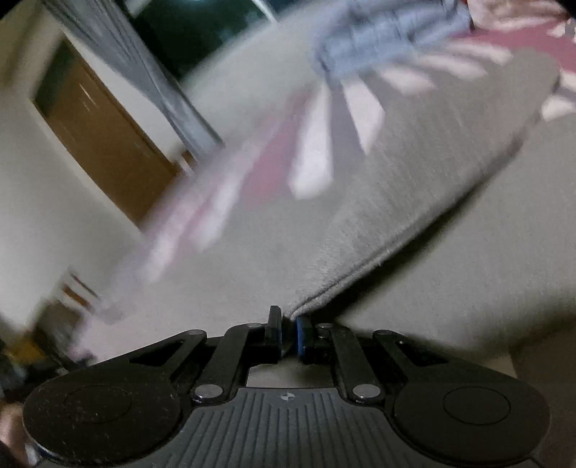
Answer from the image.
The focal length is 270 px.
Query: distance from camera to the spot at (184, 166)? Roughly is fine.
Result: 194 cm
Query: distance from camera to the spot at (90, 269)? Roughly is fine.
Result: 194 cm
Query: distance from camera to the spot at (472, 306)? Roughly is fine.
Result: 9 cm
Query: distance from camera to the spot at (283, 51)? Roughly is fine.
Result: 136 cm
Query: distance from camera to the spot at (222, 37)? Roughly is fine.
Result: 136 cm
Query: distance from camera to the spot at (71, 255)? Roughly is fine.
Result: 181 cm
